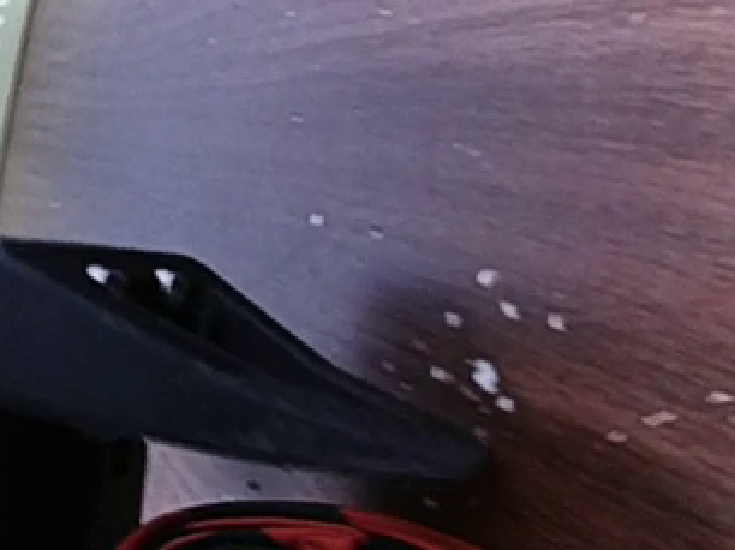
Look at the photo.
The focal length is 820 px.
Are the camera and the point at column 207, row 416 separated by more than 20 cm? Answer yes or no.
No.

How far does the camera sit from the point at column 471, row 481? Report lengths in cm. Number only.
12.7

Is the point at column 126, row 1 located more distant from the camera compared to the point at column 349, row 217? Answer yes or no.
Yes.

Give me the range from the camera to the point at column 339, row 539. Report lengths in cm. Number only.
11.6

Let me check the distance from the point at column 721, row 73 to the point at column 339, row 539. Report lengths in cm. Number only.
8.4

What's the z-distance of the point at column 267, row 97 from the camera? Report lengths in cm. Number only.
19.8

